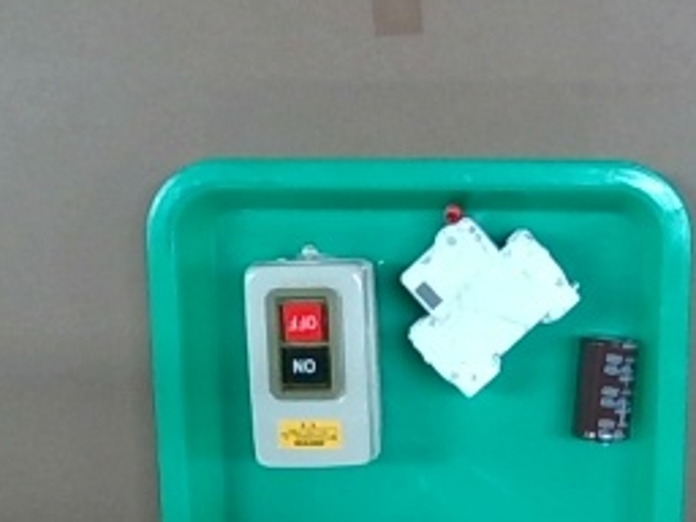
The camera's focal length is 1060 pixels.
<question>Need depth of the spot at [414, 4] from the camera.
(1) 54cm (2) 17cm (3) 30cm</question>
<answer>(1)</answer>
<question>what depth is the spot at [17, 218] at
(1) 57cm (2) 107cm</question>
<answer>(1)</answer>
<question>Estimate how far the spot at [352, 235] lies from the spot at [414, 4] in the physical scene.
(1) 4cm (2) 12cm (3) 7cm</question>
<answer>(2)</answer>
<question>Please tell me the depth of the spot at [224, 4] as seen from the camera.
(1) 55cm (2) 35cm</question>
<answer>(1)</answer>
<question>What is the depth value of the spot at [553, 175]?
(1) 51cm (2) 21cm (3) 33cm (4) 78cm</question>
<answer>(1)</answer>
